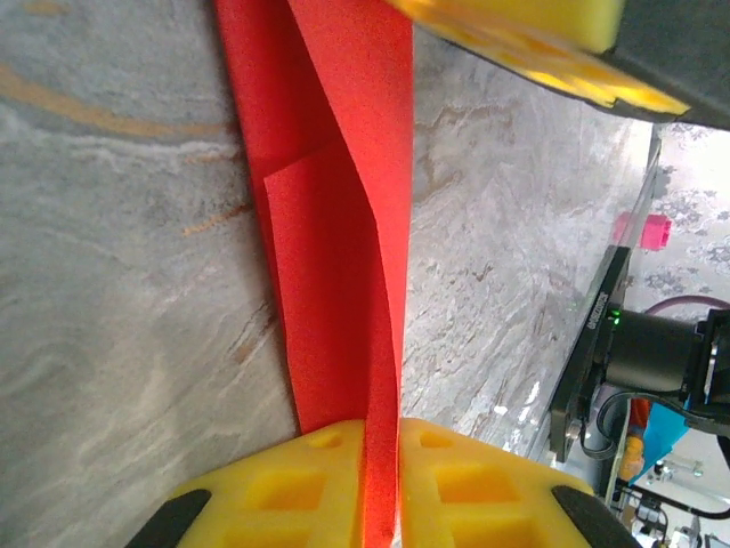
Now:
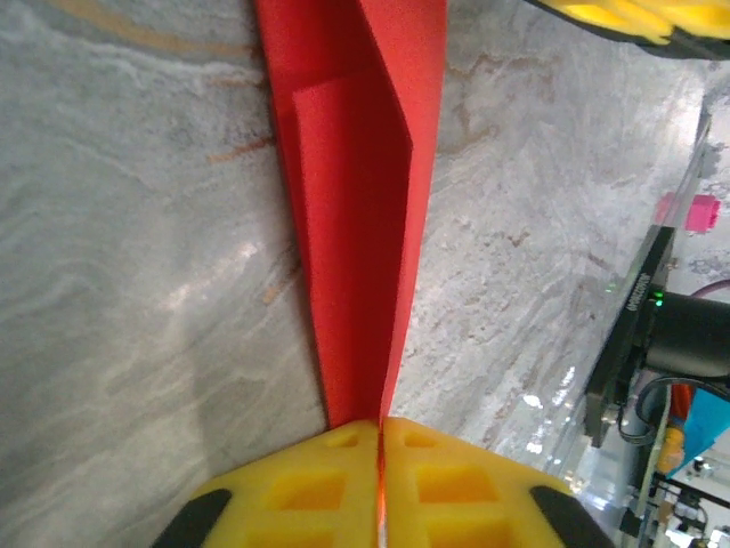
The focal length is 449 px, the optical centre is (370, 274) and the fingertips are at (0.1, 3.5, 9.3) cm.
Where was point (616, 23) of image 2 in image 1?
[566, 87]
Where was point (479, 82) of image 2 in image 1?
[443, 133]
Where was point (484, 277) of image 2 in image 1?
[450, 313]
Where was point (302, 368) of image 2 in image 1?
[276, 418]
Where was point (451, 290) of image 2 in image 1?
[418, 329]
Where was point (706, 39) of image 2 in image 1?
[643, 108]
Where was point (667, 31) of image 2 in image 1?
[611, 99]
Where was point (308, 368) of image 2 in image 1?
[282, 416]
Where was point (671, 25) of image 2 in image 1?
[613, 96]
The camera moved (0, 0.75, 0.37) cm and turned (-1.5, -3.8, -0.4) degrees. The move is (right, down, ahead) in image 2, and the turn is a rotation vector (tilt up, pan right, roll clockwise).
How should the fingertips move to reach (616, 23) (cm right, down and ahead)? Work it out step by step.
Match in image 1: (566, 87)
Lens distortion: small
Without the rotation = (566, 87) rotated by (1.5, 3.8, 0.4) degrees = (607, 68)
Parallax in y = 68 − 23 = 45 px
Pixels from centre = 68 − 274 = -206 px
Depth = (focal length × move down − pixels from centre × move ahead) / parallax = (449 × 0.75 − (-206) × 0.37) / 45 = (336.75 − (-76.22)) / 45 = 412.97 / 45 = 9.2 cm
Right of the camera = (x − centre x) × depth / focal length = (616 − 370) × 9.2 / 449 = 5.0 cm
Down from the camera = (y − centre y) × depth / focal length = (23 − 274) × 9.2 / 449 = -5.1 cm
From the fingertips = (right, down, depth) − fingertips = (5.0, -5.1, 9.2) − (0.1, 3.5, 9.3) = (4.9, -8.6, -0.1) cm
Would the fingertips close on that exact spot? no
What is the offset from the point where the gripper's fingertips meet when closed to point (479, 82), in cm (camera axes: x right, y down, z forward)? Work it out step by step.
Match in image 1: (443, 133)
Lens distortion: small
Without the rotation = (443, 133) rotated by (1.5, 3.8, 0.4) degrees = (476, 119)
Parallax in y = 119 − 82 = 37 px
Pixels from centre = 119 − 274 = -155 px
Depth = (focal length × move down − pixels from centre × move ahead) / parallax = (449 × 0.75 − (-155) × 0.37) / 37 = (336.75 − (-57.35)) / 37 = 394.1 / 37 = 10.7 cm
Right of the camera = (x − centre x) × depth / focal length = (479 − 370) × 10.7 / 449 = 2.6 cm
Down from the camera = (y − centre y) × depth / focal length = (82 − 274) × 10.7 / 449 = -4.6 cm
From the fingertips = (right, down, depth) − fingertips = (2.6, -4.6, 10.7) − (0.1, 3.5, 9.3) = (2.5, -8.1, 1.4) cm
Would the fingertips close on that exact spot? no
